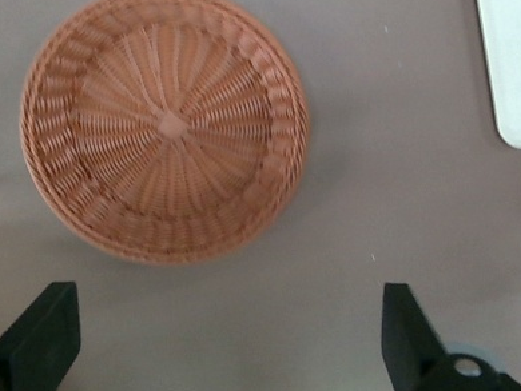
1. Would you need to slide right to line up with the basket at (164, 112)?
[A] Yes
[B] No
B
2. how far ahead of the gripper tips is the basket along its axis
[A] 1852 mm
[B] 872 mm
[C] 411 mm
[D] 3931 mm
C
